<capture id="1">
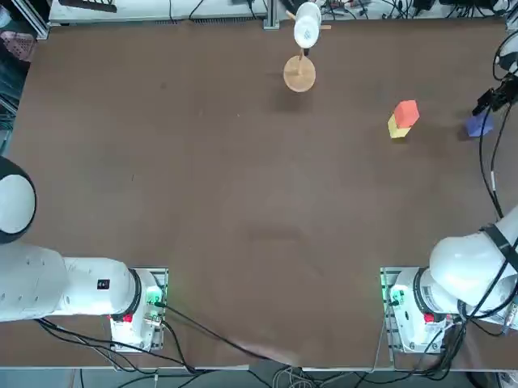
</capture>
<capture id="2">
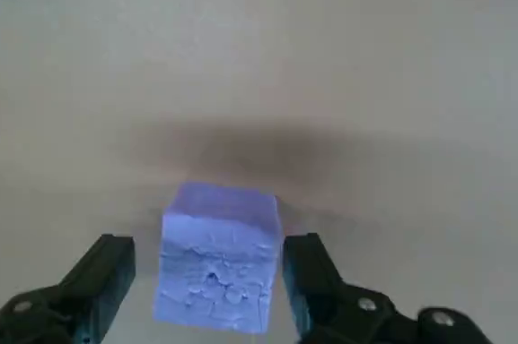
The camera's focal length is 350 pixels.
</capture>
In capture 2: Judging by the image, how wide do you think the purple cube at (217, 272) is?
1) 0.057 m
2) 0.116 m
1
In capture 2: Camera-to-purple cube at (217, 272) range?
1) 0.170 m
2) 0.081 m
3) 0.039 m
1
